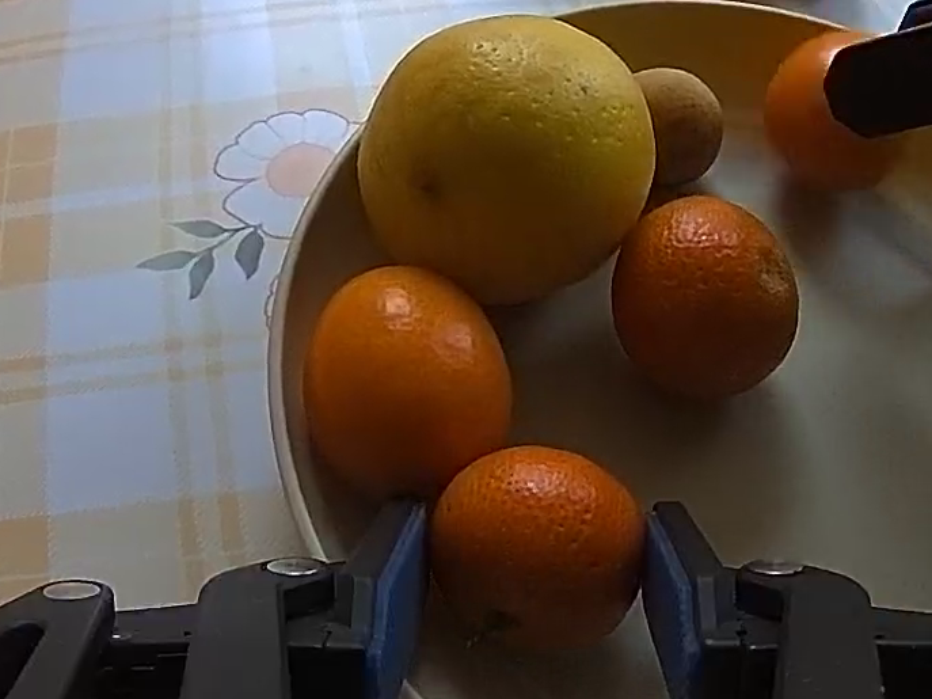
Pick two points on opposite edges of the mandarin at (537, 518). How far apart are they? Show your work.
Real size ≈ 2.9 cm
Edges: (537, 445), (537, 650)
Size in pixels = 650 - 445 = 205 px
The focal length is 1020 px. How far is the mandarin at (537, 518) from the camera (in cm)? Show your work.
Distance from the camera = focal length × real size / size in pixels = 1020 × 2.9 / 205 = 14.4 cm
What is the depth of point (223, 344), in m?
0.20
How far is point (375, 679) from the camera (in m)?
0.10
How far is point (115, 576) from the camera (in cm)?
16.8
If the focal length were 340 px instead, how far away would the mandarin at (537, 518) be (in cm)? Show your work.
Distance from the camera = focal length × real size / size in pixels = 340 × 2.9 / 205 = 4.8 cm
